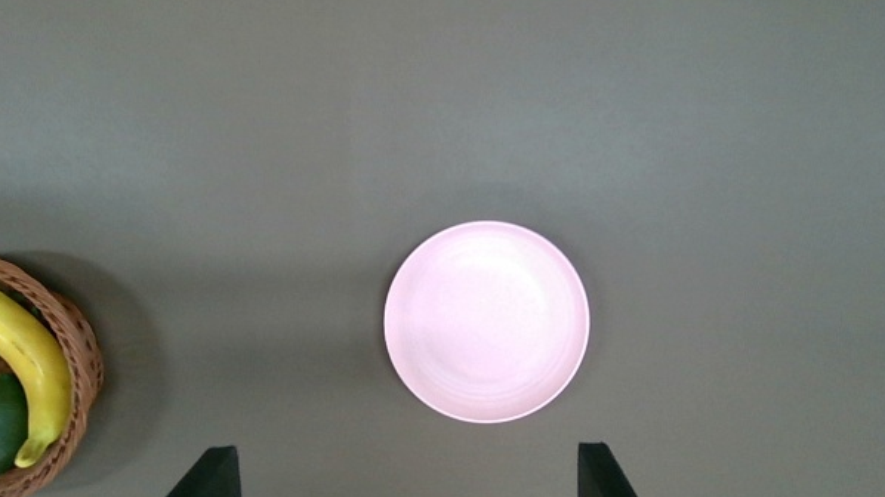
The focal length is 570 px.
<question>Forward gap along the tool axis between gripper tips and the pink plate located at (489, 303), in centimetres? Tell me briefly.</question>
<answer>That'd be 39.9 centimeters.</answer>
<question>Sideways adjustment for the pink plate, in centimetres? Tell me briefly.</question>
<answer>About 5.5 centimeters to the right.</answer>
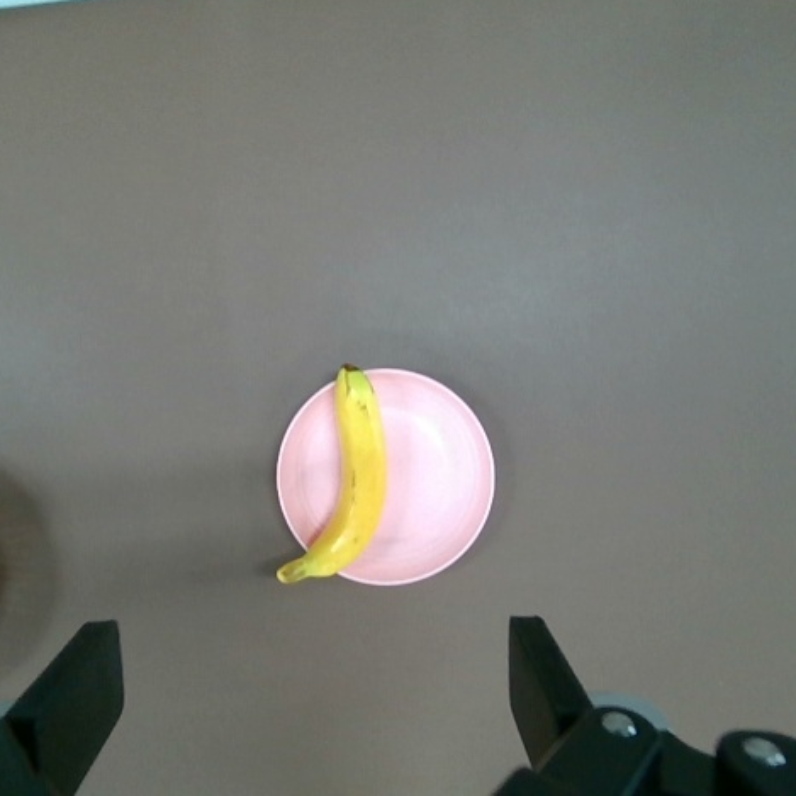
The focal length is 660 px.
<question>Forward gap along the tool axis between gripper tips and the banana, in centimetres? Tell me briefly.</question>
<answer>That'd be 40.1 centimeters.</answer>
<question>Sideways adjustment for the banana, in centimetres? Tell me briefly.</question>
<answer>About 1.9 centimeters to the right.</answer>
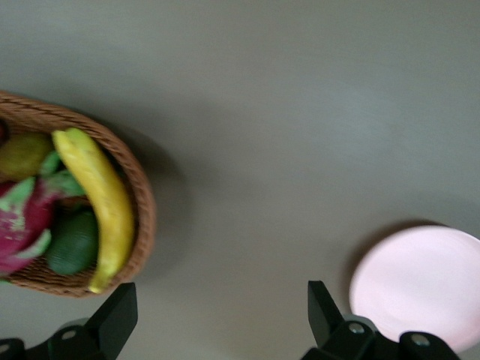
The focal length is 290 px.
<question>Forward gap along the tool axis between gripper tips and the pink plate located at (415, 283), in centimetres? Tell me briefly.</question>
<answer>That'd be 22.6 centimeters.</answer>
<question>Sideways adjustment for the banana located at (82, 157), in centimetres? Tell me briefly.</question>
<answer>About 16.5 centimeters to the left.</answer>
